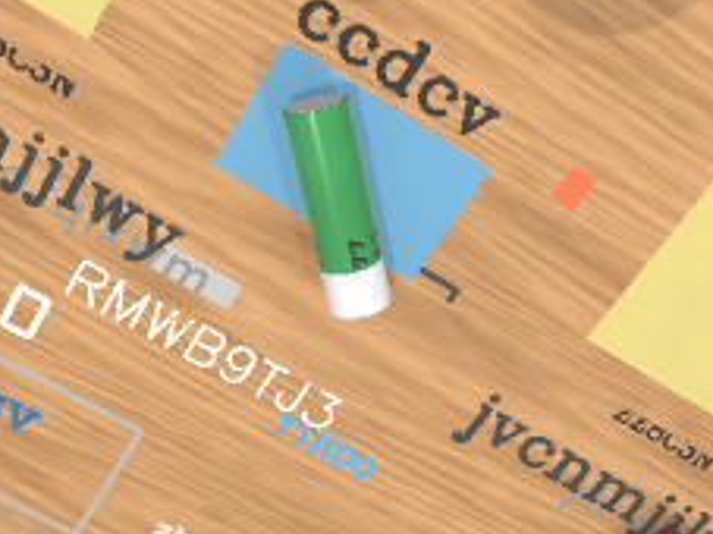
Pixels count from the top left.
Measure the straight-line distance from the spot at pixel (695, 413) to the battery at (337, 205). [millimeters] A rough figure will do. Don't use digits.
one hundred fifty-eight millimetres
If I'm looking through this camera, how far away is the battery at (337, 205)? [millimeters] A rough figure will do. Don't use digits.
three hundred seventeen millimetres
Depth to the spot at pixel (510, 168), please. [millimeters] A rough figure will do. Don't use digits.
three hundred thirty-five millimetres
Estimate the distance between the camera and the spot at pixel (419, 120). [millimeters] A rough figure will do. Don't use digits.
three hundred twenty-nine millimetres
